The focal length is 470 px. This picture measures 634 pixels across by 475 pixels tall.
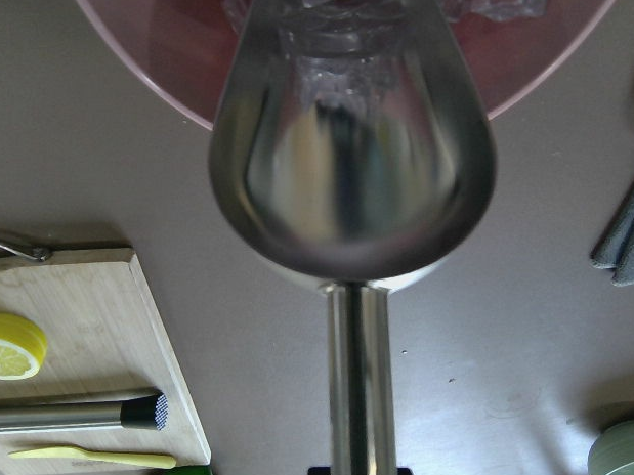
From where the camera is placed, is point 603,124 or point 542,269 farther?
point 542,269

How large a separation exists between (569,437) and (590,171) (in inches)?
16.14

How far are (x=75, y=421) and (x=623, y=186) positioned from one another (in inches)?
19.54

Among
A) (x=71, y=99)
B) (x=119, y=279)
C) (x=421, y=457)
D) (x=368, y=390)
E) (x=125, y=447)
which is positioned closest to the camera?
(x=368, y=390)

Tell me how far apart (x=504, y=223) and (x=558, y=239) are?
0.165 feet

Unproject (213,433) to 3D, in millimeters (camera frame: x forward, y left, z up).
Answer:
(539, 117, -223)

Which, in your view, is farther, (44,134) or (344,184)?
(44,134)

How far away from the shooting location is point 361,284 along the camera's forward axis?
11.4 centimetres

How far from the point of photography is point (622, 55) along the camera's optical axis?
27.7 centimetres

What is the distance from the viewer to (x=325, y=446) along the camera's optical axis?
57.2 cm

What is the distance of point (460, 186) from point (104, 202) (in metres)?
0.273

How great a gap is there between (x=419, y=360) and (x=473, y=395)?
3.78 inches

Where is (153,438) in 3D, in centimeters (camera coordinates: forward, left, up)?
(50.8, 17.5, -21.5)

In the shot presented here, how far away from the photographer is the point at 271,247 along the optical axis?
0.124 meters

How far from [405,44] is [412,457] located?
57.6cm

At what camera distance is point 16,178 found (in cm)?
31.3

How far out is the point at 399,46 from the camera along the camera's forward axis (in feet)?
0.464

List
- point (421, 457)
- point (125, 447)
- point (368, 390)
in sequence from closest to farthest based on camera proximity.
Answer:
point (368, 390)
point (125, 447)
point (421, 457)

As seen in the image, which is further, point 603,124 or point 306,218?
point 603,124

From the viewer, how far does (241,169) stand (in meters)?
0.131

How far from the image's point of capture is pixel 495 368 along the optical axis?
1.577 ft

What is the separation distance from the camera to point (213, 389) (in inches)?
18.98

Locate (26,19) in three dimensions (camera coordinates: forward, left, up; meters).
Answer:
(0.251, 0.155, 0.116)
